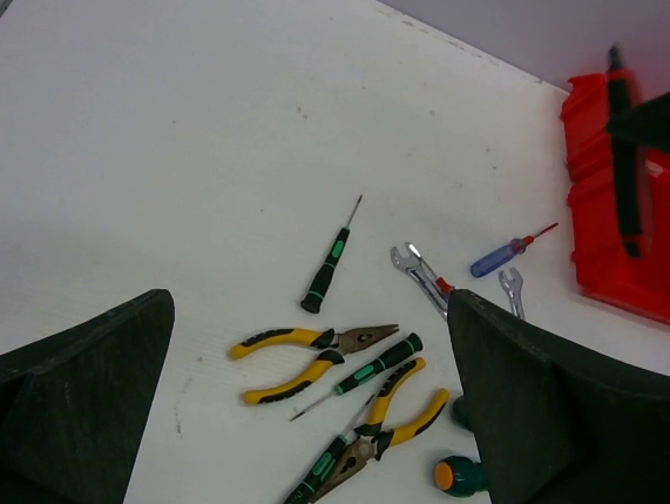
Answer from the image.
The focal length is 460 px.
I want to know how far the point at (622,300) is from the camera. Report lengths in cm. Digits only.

55.4

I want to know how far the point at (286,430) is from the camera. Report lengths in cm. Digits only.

38.5

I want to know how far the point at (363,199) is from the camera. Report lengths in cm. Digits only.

49.9

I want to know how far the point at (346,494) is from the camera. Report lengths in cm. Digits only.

38.5

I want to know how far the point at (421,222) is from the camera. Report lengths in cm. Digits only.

51.8

